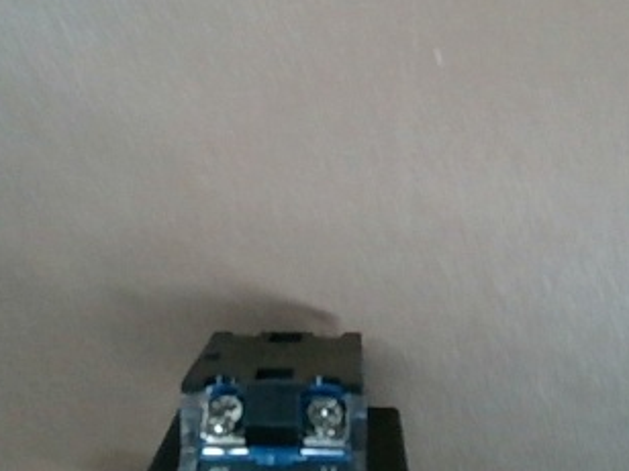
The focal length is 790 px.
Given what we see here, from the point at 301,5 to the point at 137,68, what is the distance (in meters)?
0.034

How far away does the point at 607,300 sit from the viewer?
0.541 feet

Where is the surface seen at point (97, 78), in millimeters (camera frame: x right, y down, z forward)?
(-43, -31, 154)

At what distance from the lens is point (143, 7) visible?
0.153m

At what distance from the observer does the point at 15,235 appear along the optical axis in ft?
0.516

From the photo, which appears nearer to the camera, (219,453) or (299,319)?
(219,453)

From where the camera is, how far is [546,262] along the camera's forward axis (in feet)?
0.535

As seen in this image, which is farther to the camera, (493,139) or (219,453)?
(493,139)

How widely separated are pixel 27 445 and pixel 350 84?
97mm

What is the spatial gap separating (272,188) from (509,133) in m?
0.049

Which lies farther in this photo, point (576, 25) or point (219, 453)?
point (576, 25)

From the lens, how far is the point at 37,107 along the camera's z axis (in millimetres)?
155

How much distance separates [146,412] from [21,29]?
80 mm

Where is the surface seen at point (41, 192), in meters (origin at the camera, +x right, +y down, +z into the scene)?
(-0.053, -0.009, 0.156)

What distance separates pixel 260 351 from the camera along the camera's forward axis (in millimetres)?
140

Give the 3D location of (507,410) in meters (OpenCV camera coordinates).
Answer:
(0.040, 0.036, 0.166)

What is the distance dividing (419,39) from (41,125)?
7.6 centimetres

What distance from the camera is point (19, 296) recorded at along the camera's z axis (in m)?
0.159

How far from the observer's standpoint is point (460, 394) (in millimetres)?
165

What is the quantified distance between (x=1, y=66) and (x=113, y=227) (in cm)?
3.8

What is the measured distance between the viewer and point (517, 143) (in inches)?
6.30
